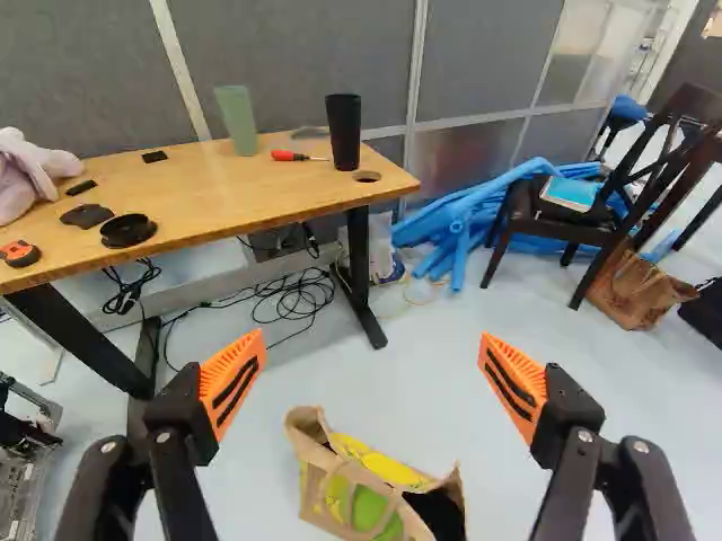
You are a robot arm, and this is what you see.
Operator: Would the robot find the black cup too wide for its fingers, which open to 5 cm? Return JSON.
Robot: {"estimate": true}
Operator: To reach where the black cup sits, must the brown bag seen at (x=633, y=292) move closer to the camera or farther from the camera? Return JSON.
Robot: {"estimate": "closer"}
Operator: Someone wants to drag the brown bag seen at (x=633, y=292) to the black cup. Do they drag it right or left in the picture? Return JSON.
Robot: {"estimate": "left"}
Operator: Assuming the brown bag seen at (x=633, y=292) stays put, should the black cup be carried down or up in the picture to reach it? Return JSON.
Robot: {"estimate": "down"}
